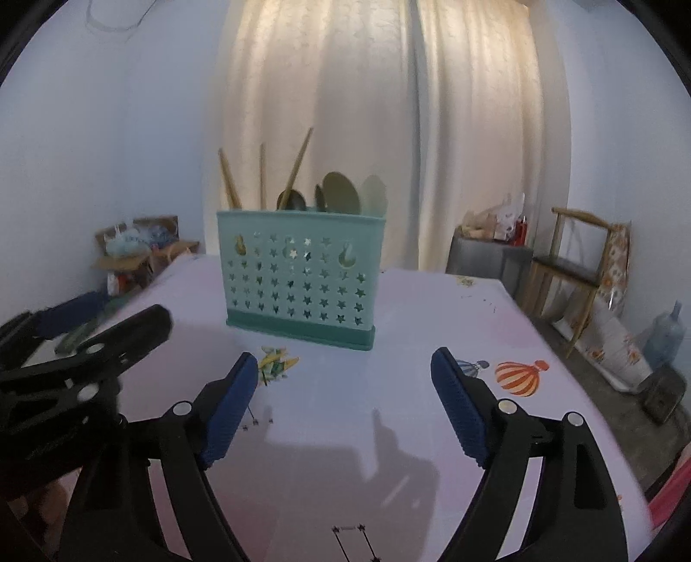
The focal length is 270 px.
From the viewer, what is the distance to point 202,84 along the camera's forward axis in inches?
40.20

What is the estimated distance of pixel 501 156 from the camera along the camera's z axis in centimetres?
139.1

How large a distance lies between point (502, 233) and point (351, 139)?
106.9cm

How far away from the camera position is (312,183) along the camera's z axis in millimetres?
1441

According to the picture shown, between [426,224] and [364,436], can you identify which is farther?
[426,224]

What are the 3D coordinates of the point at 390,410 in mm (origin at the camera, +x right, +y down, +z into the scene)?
(43, 113, 222)

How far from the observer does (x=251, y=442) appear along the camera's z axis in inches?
7.01

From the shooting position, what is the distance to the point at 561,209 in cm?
114.3

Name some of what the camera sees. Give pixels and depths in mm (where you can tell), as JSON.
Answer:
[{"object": "orange balloon", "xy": [518, 376], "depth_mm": 255}, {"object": "utensil holder", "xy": [298, 277], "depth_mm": 291}, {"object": "tabletop", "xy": [346, 432], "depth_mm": 197}, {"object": "chair", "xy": [575, 260]}]

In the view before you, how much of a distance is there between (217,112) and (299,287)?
1.505 m

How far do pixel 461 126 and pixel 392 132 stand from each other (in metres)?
0.430

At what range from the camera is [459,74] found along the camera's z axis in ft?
3.679

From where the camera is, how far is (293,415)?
210mm

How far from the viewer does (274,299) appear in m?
0.307

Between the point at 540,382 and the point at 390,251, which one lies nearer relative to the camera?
the point at 540,382

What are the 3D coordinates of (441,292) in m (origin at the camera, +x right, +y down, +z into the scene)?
(0.184, 0.013, 0.476)

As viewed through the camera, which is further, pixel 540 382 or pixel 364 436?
pixel 540 382

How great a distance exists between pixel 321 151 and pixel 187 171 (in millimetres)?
773
